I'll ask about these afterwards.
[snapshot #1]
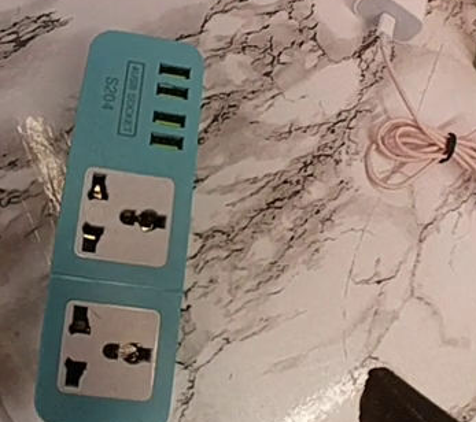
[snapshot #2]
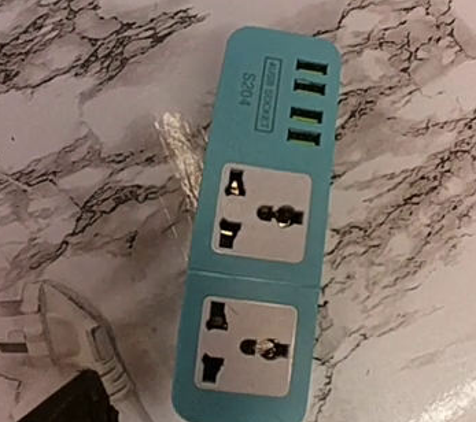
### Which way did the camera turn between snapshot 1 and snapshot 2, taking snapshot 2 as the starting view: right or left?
Right.

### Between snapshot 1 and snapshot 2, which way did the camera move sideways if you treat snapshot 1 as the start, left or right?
Left.

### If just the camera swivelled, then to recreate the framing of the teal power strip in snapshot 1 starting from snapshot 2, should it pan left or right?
Right.

